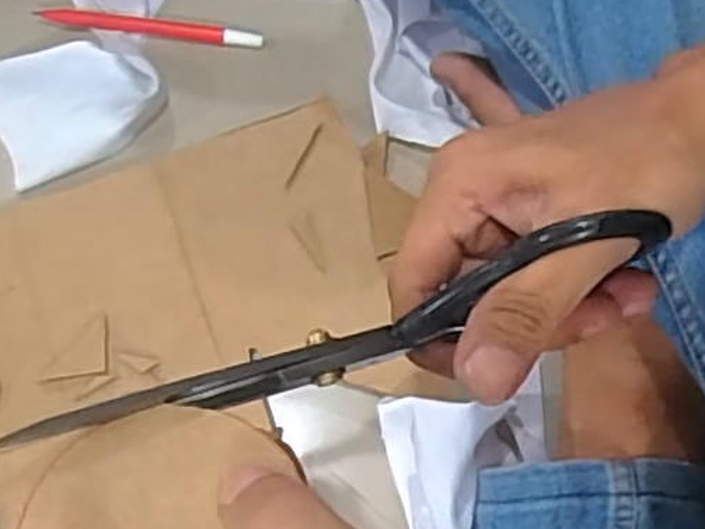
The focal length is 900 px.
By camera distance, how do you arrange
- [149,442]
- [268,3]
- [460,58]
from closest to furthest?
[149,442], [460,58], [268,3]

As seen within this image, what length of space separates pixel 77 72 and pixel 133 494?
1.032 feet

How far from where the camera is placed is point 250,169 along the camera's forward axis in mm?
501

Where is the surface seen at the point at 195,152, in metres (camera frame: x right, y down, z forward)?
(-0.088, -0.063, 0.507)

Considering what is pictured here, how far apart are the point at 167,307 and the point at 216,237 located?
4.6cm

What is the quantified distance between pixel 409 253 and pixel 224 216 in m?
0.21

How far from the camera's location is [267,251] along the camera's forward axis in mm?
487

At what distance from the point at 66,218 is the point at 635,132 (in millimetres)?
332

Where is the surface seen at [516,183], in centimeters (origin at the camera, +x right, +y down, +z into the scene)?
(5.3, -2.6, 28.9)

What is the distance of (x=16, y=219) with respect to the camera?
50.6cm

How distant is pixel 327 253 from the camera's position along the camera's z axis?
0.48 m

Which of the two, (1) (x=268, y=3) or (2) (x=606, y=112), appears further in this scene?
(1) (x=268, y=3)

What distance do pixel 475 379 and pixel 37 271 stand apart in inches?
12.14

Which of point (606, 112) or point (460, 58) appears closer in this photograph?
point (606, 112)

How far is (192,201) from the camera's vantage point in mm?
498

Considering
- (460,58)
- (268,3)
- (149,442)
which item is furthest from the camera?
(268,3)

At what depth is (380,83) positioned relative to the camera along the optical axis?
519 millimetres

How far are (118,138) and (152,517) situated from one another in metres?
0.30

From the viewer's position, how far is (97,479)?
0.881ft

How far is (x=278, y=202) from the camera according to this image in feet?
1.62

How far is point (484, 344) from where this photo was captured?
27.1 cm

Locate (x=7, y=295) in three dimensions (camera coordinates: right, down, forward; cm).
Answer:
(-18.6, 1.6, 49.0)
